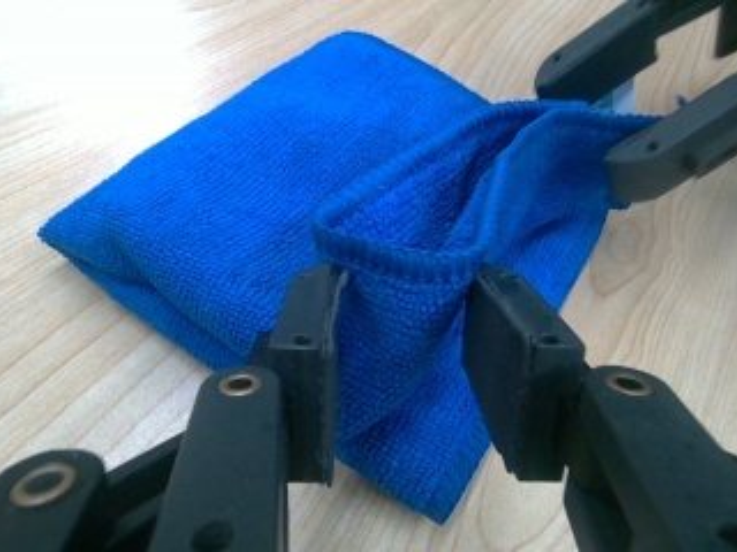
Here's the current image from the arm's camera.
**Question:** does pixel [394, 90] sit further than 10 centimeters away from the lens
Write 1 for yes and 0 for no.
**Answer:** 1

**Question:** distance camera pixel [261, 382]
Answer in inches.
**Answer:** ~2.7 inches

